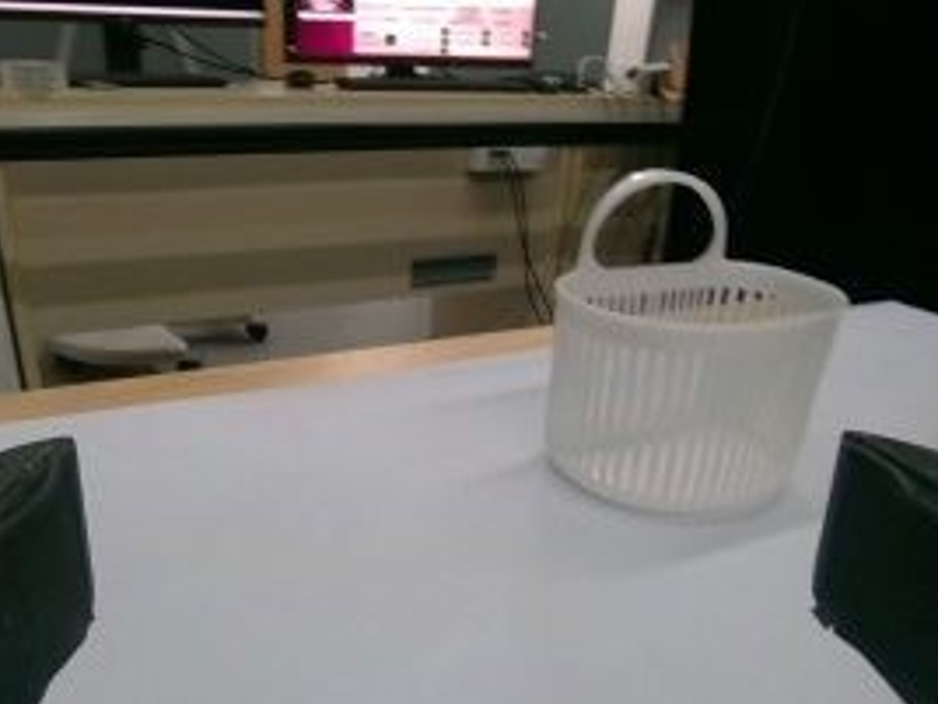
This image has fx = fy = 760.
Prompt: which is deeper the basket at 694,348 or the handle at 645,180
Response: the handle

Prompt: What's the minimum gripper opening that fits around the basket at 694,348?
Response: about 117mm

Prompt: how far is the basket at 694,348 from the handle at 645,180 in real life
Response: about 104mm

